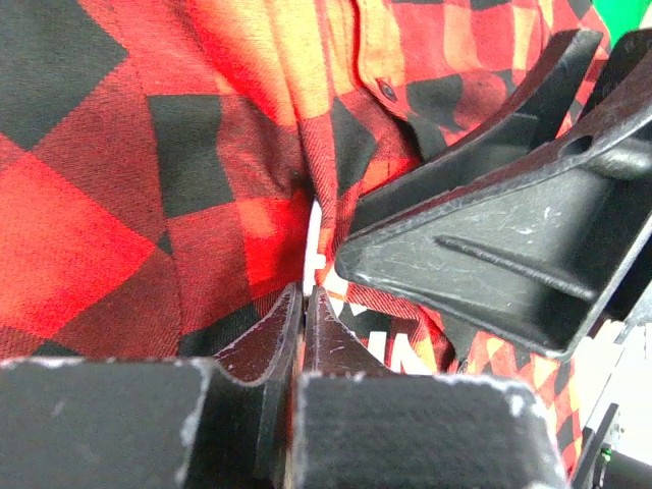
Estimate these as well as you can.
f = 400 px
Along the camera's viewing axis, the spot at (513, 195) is 11.9 centimeters out.
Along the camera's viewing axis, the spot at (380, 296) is 14.5 centimeters out.
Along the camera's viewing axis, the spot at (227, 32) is 10.9 centimeters out.
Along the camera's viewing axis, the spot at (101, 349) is 11.7 centimeters out.
